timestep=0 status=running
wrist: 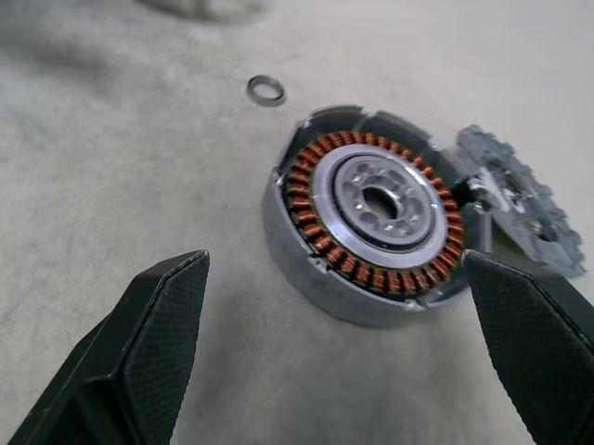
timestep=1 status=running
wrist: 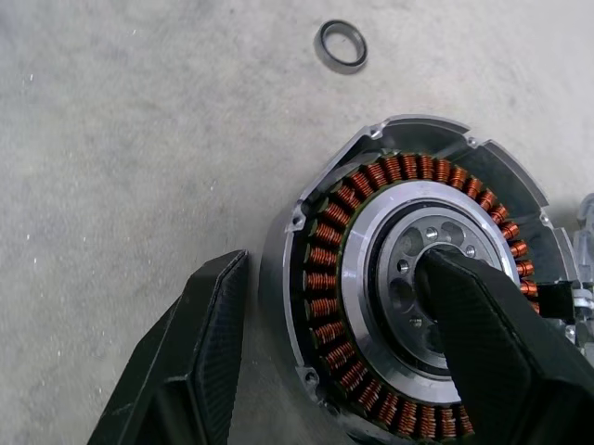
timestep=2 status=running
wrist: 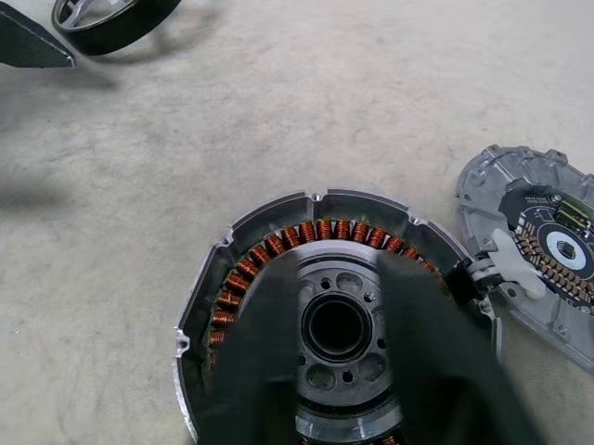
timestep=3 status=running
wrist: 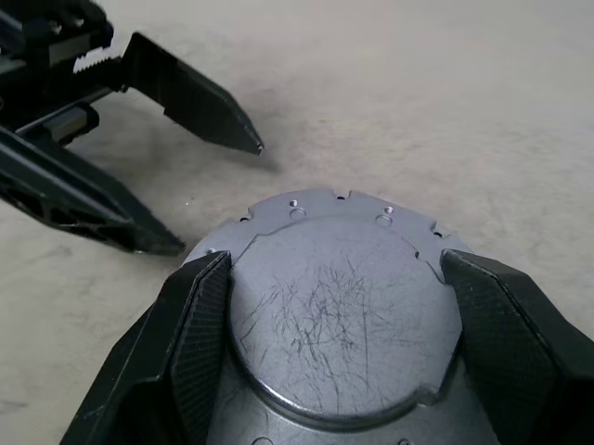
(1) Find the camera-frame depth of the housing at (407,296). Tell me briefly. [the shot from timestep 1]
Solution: Somewhere near 9.7 cm.
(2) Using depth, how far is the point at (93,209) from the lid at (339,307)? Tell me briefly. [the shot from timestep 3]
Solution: 7.4 cm
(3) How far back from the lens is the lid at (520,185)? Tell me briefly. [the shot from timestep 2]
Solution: Estimated at 12.6 cm.
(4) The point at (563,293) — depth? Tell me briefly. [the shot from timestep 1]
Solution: Roughly 11.3 cm from the viewpoint.
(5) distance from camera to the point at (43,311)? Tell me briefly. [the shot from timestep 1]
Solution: Looks like 8.3 cm.
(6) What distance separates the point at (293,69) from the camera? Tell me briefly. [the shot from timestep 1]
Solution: 12.8 cm from the camera.
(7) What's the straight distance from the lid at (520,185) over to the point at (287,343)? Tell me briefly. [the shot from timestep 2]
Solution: Straight line: 10.6 cm.
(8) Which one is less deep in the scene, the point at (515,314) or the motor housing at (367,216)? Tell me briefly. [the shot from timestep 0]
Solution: Looks like the point at (515,314).
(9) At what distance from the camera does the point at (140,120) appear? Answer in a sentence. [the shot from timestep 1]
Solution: The depth is 10.2 cm.
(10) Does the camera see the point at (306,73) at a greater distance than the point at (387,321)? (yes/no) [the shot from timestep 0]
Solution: Yes.
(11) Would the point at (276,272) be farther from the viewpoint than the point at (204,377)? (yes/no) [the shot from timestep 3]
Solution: Yes.
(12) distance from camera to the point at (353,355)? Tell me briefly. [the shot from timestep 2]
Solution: About 9.4 cm from the camera.
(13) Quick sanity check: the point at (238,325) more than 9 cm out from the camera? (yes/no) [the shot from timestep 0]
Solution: Yes.
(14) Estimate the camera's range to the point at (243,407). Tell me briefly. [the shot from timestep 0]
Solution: Depth: 11.1 cm.
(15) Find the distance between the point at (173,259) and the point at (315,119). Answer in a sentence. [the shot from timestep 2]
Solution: I get 8.7 cm.
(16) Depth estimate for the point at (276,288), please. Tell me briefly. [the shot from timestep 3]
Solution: Around 9.5 cm.
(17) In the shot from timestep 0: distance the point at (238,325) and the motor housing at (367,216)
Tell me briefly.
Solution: About 6.0 cm apart.
